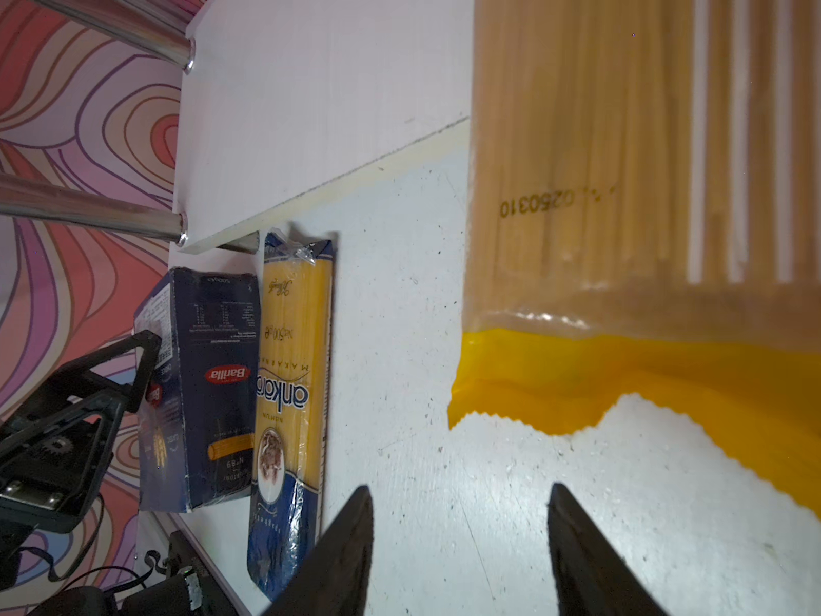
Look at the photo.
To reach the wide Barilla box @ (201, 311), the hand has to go left.
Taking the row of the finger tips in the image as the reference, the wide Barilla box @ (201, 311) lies above it.
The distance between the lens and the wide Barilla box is 320 millimetres.
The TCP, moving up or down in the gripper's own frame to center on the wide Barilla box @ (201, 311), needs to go 58 millimetres down.
